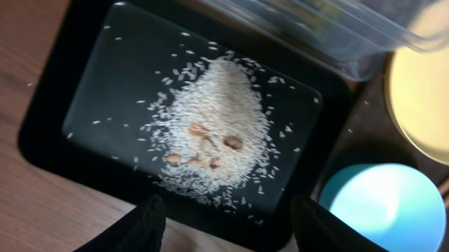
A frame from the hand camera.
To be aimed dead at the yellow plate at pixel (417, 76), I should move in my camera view up.
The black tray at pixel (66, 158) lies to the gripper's left.
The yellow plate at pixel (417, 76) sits 25.5 cm from the camera.
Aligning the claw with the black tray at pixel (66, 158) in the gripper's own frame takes 16.5 cm to the left and 6.0 cm down.
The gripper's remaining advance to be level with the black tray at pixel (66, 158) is 12.4 cm.
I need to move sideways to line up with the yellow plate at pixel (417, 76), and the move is 21.6 cm to the right.
